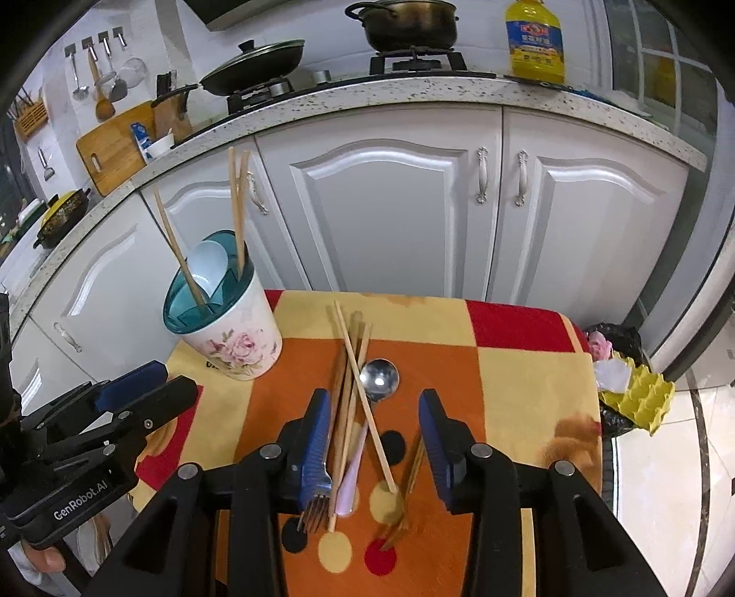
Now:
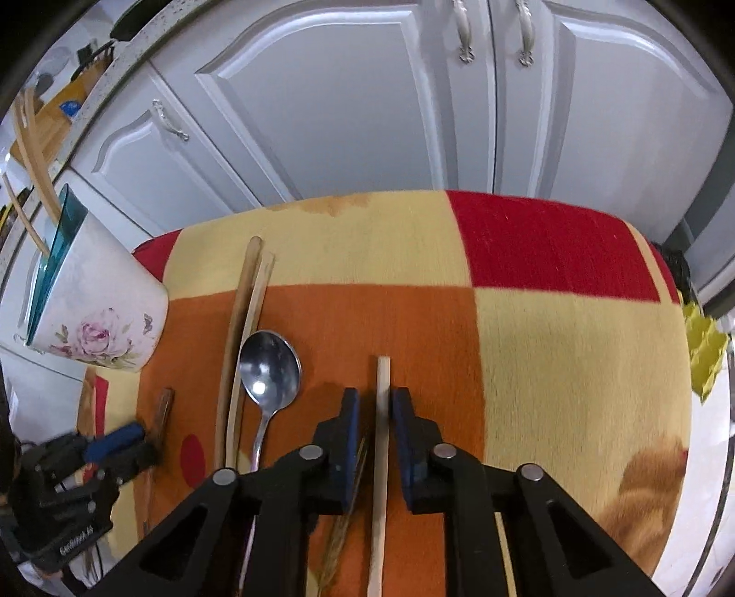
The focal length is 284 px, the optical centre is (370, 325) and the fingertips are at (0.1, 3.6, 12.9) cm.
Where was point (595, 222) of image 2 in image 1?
[542, 315]
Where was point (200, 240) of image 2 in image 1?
[309, 304]
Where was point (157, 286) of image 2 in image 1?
[276, 326]
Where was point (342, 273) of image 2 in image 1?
[412, 337]
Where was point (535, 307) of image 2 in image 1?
[509, 356]
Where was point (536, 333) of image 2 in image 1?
[509, 369]
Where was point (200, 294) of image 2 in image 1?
[312, 337]
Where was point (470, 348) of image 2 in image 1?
[475, 374]
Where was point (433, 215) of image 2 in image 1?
[458, 311]
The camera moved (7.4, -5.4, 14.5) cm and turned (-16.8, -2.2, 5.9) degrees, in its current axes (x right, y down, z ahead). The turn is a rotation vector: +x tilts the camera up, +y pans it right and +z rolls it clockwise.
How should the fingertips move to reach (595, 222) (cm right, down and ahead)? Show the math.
Match in image 1: (542, 315)
Lens distortion: too large to triangulate
Depth by eye ≈ 12.9 cm
Right of the camera ≈ 14.3 cm
Down from the camera ≈ -6.6 cm
Offset = (right, down, depth) - fingertips = (14.3, -6.6, 12.9) - (0.1, 3.6, 12.9) = (14.2, -10.2, 0.0) cm
If I closed now, would that point be between the fingertips? no
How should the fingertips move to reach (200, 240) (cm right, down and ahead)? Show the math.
Match in image 1: (309, 304)
Lens distortion: too large to triangulate
Depth by eye ≈ 22.1 cm
Right of the camera ≈ -15.9 cm
Down from the camera ≈ -7.9 cm
Offset = (right, down, depth) - fingertips = (-15.9, -7.9, 22.1) - (0.1, 3.6, 12.9) = (-16.0, -11.5, 9.2) cm
If I closed now, would that point be between the fingertips? no
